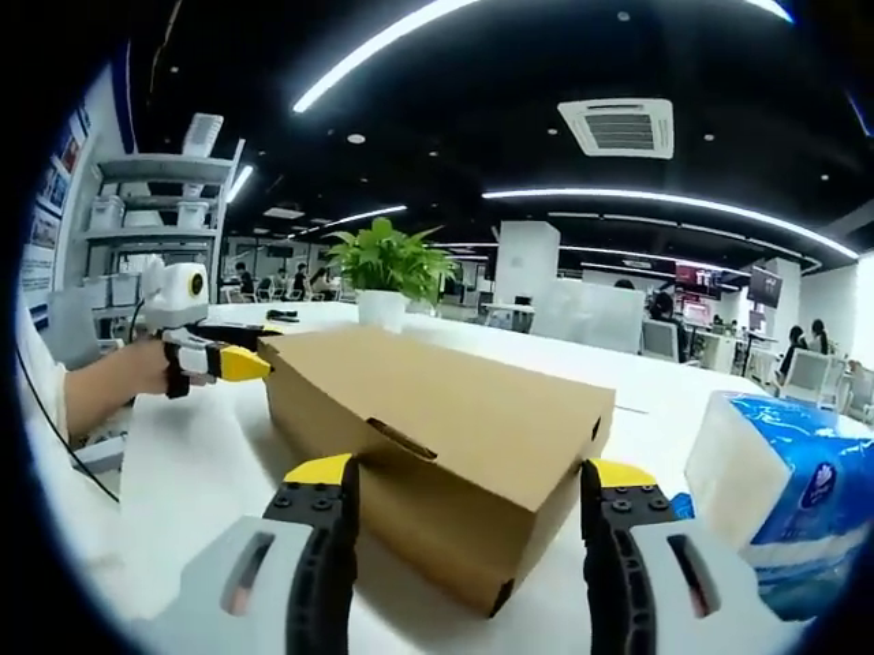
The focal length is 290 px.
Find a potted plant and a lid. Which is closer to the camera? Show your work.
Potted plant: at (392, 269), depth ≈ 73.4 cm
Lid: at (505, 426), depth ≈ 12.0 cm
Depths: 12.0 < 73.4
Closer to the camera: lid
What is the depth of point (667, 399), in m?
0.44
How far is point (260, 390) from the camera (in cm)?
31.9
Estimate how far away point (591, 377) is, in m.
0.57
